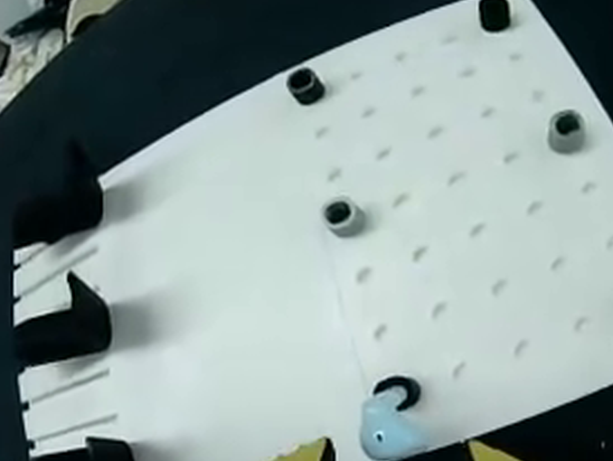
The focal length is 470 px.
Where along the depth axis is the small light blue earbud at pixel x=385, y=426, counting from the camera (metres)?
Answer: 0.104
The small light blue earbud at pixel x=385, y=426 from the surface at x=354, y=113, distance (metres)?
Answer: 0.117
Can you tell me which is farther away, the surface at x=202, y=144 or the surface at x=372, y=110?
Answer: surface at x=202, y=144
